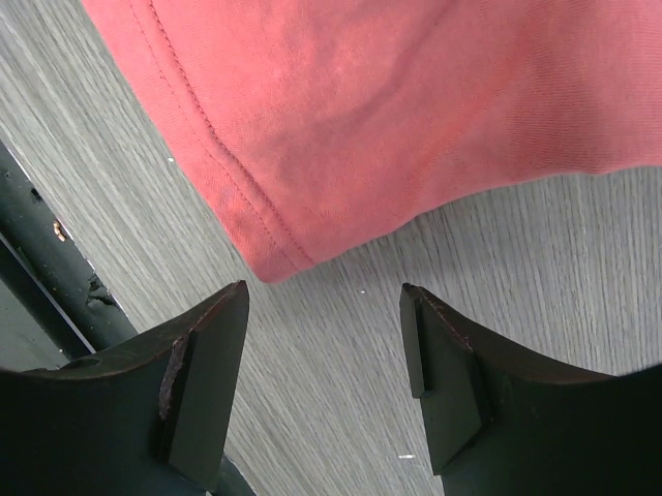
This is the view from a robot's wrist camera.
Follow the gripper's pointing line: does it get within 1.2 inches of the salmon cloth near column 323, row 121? no
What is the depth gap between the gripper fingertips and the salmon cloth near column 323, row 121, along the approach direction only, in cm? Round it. about 3 centimetres
